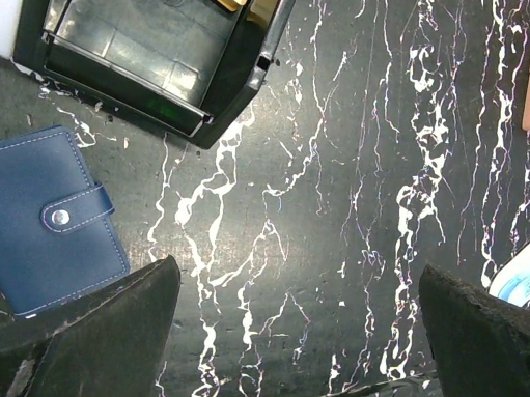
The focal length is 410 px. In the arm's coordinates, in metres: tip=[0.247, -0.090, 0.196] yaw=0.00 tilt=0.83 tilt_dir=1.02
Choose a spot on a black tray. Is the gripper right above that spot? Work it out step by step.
Black tray: pixel (126, 32)
Where the gripper would land: (180, 199)
Gap right in the image ~ -0.031 m
Gap up in the image ~ 0.114 m
Image right, in the arm's axes = (cos(yaw), sin(yaw)) = (cos(0.00), sin(0.00)) = (1.000, 0.000)
Image up, in the arm's axes = (-sin(yaw), cos(yaw)) = (0.000, 1.000)
Move = gap right * image right + gap up * image up = -0.031 * (1.000, 0.000) + 0.114 * (0.000, 1.000) = (-0.031, 0.114) m
Target = tip + move = (0.247, -0.090) + (-0.031, 0.114) = (0.216, 0.024) m
Length of the move = sqrt((-0.031)**2 + 0.114**2) = 0.118 m
Lined up (within 0.02 m)? 0.118 >= 0.02, so no
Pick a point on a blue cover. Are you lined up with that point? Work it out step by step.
Blue cover: pixel (50, 248)
Where the gripper would land: (180, 199)
Gap right in the image ~ -0.086 m
Gap up in the image ~ -0.023 m
Image right, in the arm's axes = (cos(yaw), sin(yaw)) = (cos(0.00), sin(0.00)) = (1.000, 0.000)
Image up, in the arm's axes = (-sin(yaw), cos(yaw)) = (0.000, 1.000)
Move = gap right * image right + gap up * image up = -0.086 * (1.000, 0.000) + (-0.023) * (0.000, 1.000) = (-0.086, -0.023) m
Target = tip + move = (0.247, -0.090) + (-0.086, -0.023) = (0.161, -0.113) m
Length of the move = sqrt((-0.086)**2 + (-0.023)**2) = 0.089 m
Lined up (within 0.02 m)? 0.089 >= 0.02, so no
